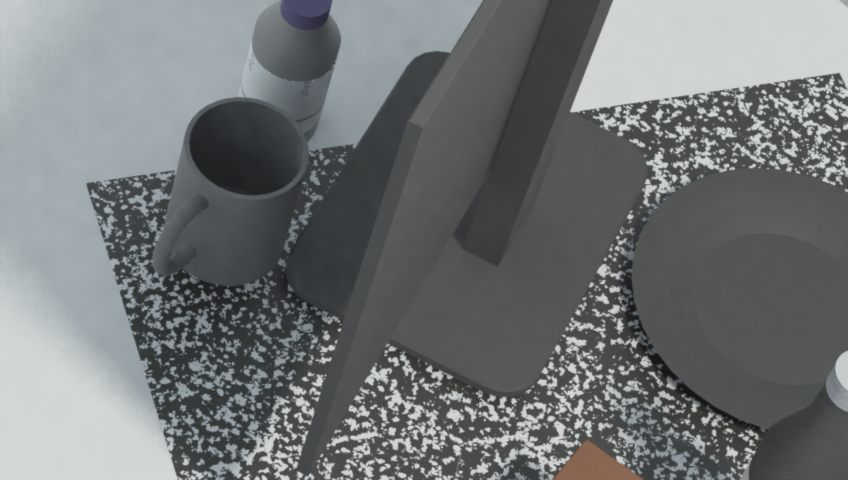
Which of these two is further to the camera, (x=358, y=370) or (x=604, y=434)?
(x=604, y=434)

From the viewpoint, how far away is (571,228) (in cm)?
201.5

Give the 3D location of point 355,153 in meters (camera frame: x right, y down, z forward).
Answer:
(-0.043, -0.054, 2.015)

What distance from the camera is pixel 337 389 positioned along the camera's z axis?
5.641 ft

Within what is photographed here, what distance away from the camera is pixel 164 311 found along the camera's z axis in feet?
6.341

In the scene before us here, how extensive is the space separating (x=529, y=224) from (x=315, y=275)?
0.145 m

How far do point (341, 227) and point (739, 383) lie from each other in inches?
10.31

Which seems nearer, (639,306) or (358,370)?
(358,370)

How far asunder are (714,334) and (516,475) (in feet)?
0.558

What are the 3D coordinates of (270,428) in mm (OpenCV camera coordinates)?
(-90, 111, 1901)

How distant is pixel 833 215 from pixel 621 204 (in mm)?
140

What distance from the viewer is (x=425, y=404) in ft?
6.338

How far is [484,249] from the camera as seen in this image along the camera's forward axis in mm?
1980

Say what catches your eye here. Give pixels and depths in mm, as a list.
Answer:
- monitor (504, 233): 1960 mm
- mug (225, 220): 1897 mm

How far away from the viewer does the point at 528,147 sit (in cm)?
189.1

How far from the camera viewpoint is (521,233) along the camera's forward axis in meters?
2.005

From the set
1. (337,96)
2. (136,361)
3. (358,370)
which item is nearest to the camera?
(358,370)

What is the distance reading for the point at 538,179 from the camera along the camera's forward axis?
1959 millimetres
